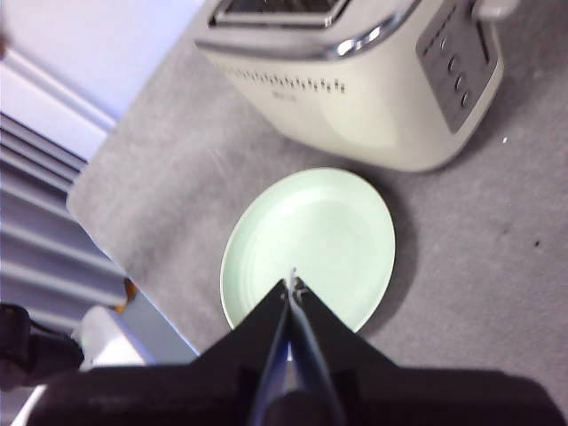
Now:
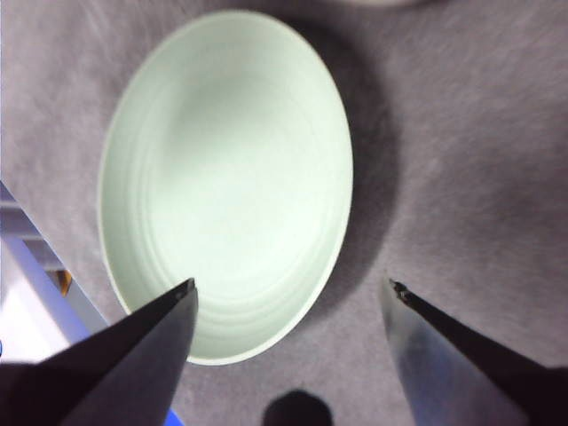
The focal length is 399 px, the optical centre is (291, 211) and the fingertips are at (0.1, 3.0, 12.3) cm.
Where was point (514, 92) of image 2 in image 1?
[475, 214]
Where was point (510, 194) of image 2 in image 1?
[474, 261]
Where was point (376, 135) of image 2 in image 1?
[405, 233]
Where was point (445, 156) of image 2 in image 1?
[441, 243]
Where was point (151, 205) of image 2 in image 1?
[254, 274]
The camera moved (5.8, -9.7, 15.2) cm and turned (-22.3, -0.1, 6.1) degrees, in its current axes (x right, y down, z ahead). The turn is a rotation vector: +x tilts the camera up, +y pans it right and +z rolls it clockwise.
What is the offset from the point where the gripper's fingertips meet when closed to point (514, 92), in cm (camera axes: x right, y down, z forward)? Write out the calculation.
In image 1: (475, 214)
Lens distortion: small
With the camera's turn undone = (475, 214) rotated by (22.3, 0.1, -6.1) degrees = (483, 29)
Parallax in y = 29 - 92 = -63 px
Pixels from centre = 29 - 211 = -182 px
Depth = (focal length · move down - pixels from centre · move ahead) / parallax = (399 · (-9.7) - (-182) · 15.2) / (-63) = (-3870.3 - (-2766.4)) / (-63) = -1103.9 / (-63) = 17.5 cm
Right of the camera = (x - centre x) · depth / focal length = (514 - 291) · 17.5 / 399 = 9.8 cm
Down from the camera = (y - centre y) · depth / focal length = (92 - 211) · 17.5 / 399 = -5.2 cm
From the fingertips = (right, down, depth) - fingertips = (9.8, -5.2, 17.5) - (0.1, 3.0, 12.3) = (9.7, -8.2, 5.2) cm
Would the fingertips close on that exact spot? no
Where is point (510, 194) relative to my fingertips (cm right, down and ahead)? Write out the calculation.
In image 1: (474, 261)
Lens distortion: small
With the camera's turn undone = (474, 261) rotated by (22.3, 0.1, -6.1) degrees = (478, 82)
Parallax in y = 82 - 194 = -112 px
Pixels from centre = 82 - 211 = -129 px
Depth = (focal length · move down - pixels from centre · move ahead) / parallax = (399 · (-9.7) - (-129) · 15.2) / (-112) = (-3870.3 - (-1960.8)) / (-112) = -1909.5 / (-112) = 17.0 cm
Right of the camera = (x - centre x) · depth / focal length = (510 - 291) · 17.0 / 399 = 9.3 cm
Down from the camera = (y - centre y) · depth / focal length = (194 - 211) · 17.0 / 399 = -0.7 cm
From the fingertips = (right, down, depth) - fingertips = (9.3, -0.7, 17.0) - (0.1, 3.0, 12.3) = (9.2, -3.7, 4.7) cm
Would the fingertips close on that exact spot? no
